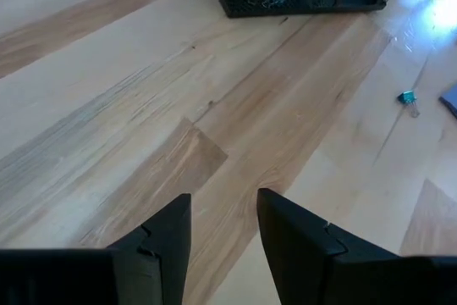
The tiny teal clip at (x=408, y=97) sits 10 inches from the gripper's fingertips.
